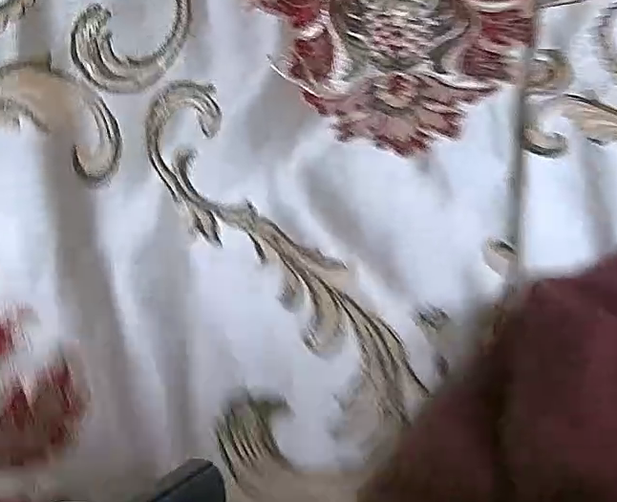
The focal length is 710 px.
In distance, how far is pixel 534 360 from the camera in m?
0.21

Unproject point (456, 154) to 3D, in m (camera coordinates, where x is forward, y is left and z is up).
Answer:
(0.296, -0.061, 0.041)

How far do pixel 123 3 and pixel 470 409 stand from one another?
21.2 centimetres

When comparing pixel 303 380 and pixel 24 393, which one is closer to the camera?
pixel 24 393

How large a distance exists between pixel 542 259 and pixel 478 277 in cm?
2.5

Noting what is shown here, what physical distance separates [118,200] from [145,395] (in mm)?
76

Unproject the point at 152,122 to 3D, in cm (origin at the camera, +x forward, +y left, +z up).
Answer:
(27.9, 6.4, 5.1)

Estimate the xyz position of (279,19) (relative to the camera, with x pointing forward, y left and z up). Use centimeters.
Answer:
(31.1, 1.6, 10.3)

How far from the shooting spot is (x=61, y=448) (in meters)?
0.20

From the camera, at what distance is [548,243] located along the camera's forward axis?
0.26 m

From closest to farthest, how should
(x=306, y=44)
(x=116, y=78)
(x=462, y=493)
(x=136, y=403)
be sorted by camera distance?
(x=462, y=493)
(x=136, y=403)
(x=116, y=78)
(x=306, y=44)

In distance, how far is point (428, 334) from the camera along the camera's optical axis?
0.24 m

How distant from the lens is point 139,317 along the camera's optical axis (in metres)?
0.23

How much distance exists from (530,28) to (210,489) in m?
0.28

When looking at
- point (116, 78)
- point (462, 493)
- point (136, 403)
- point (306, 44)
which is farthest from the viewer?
point (306, 44)

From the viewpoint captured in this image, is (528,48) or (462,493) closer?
(462,493)

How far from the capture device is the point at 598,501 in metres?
0.19

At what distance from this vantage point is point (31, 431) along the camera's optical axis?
0.20 metres

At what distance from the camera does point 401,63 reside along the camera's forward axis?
324 mm

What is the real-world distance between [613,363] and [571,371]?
15mm

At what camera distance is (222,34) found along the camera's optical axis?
0.30 meters

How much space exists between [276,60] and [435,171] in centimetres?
8.5
